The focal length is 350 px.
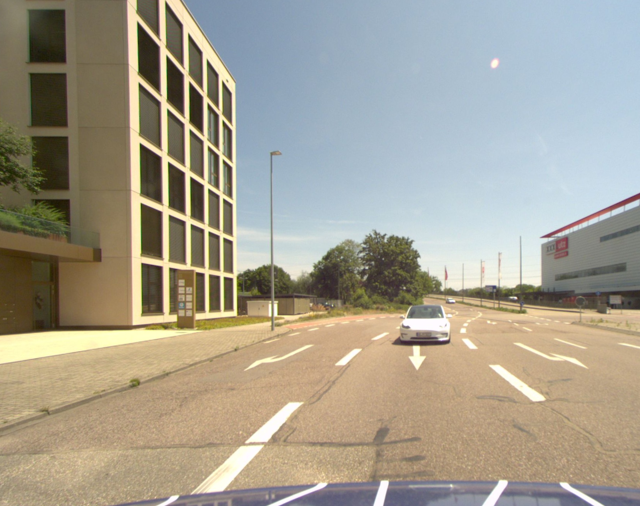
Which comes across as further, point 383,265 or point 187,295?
point 383,265

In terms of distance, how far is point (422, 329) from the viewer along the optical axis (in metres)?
12.3

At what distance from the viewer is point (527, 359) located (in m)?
8.36

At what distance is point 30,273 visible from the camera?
21.3 meters

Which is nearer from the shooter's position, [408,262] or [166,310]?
[166,310]

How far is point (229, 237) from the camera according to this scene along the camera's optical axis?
34928 mm

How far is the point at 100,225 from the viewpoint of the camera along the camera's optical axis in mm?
22718

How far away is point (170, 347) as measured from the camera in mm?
14735

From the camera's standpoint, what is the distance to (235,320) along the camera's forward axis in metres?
30.6

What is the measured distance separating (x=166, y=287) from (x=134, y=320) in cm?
359

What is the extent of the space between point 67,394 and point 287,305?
128ft

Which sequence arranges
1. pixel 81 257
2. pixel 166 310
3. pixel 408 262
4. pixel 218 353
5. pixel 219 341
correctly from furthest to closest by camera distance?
pixel 408 262 → pixel 166 310 → pixel 81 257 → pixel 219 341 → pixel 218 353

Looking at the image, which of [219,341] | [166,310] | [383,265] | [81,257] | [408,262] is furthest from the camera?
[383,265]

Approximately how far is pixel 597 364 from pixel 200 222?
27985mm

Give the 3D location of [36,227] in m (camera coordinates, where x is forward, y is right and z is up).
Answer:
(20.64, -13.52, 0.95)

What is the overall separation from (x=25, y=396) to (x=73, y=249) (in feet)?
49.6

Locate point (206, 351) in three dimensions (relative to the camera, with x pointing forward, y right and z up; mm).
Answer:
(13411, -4005, -3640)

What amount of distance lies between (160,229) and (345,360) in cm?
1902

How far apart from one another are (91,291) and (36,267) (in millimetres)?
3361

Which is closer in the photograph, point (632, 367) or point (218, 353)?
point (632, 367)

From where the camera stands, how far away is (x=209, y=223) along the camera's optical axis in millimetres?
31403

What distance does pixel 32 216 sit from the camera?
20.8m

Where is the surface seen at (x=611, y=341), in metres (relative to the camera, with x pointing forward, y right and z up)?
(11.29, 11.18, -3.28)
